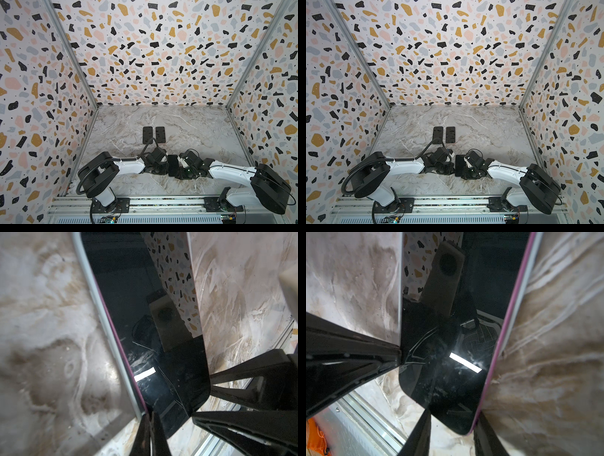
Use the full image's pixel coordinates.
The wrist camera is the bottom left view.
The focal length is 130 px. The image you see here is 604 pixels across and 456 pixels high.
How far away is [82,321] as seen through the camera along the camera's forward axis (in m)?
0.072

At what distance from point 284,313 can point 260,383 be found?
352 mm

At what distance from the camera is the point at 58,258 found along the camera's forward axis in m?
0.063

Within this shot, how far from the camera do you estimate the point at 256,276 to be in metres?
0.195

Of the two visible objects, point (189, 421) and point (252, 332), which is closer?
point (189, 421)

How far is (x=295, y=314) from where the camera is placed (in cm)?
7.1

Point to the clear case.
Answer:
(110, 340)

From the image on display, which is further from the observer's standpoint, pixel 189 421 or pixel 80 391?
pixel 189 421

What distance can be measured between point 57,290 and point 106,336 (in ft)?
0.106

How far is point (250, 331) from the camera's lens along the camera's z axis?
0.711 feet

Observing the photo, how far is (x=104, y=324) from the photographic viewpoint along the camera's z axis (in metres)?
0.079

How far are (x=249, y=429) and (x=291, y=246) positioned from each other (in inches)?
15.17

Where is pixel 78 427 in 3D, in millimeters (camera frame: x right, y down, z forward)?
(-45, 49, 78)

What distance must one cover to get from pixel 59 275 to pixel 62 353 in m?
0.037

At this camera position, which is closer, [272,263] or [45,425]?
[45,425]

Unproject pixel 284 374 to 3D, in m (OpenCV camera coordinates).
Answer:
(0.114, 0.024, 0.102)

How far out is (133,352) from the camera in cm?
9.2

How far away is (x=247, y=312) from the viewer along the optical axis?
0.196 metres
